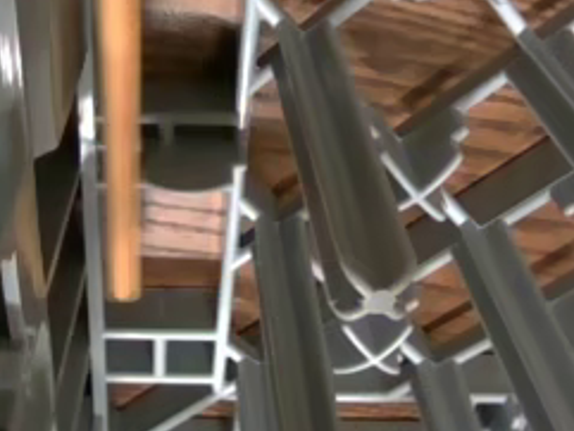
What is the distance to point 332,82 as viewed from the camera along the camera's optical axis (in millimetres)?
141

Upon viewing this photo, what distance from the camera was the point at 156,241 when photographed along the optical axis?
20.5 cm

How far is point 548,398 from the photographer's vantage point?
0.158m

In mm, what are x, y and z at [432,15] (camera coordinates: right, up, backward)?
(32, 46, -179)

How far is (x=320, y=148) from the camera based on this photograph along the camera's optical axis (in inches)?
5.03

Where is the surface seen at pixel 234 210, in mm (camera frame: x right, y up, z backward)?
(-13, 1, -186)

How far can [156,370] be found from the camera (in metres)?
0.220

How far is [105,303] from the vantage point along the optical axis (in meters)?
0.209

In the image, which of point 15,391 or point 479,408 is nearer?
point 15,391

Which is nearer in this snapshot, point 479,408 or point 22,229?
point 22,229

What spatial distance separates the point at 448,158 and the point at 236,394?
3.92 inches

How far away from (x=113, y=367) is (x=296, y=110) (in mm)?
112

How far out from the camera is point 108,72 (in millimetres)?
149

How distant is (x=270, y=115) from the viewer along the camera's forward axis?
0.188 metres

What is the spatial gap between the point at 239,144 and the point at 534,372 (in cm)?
7.8

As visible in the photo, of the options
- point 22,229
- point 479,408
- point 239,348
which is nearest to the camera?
point 22,229

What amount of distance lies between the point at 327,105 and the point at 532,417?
76 millimetres

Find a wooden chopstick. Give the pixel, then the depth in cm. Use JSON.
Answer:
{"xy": [117, 27], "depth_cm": 14.3}
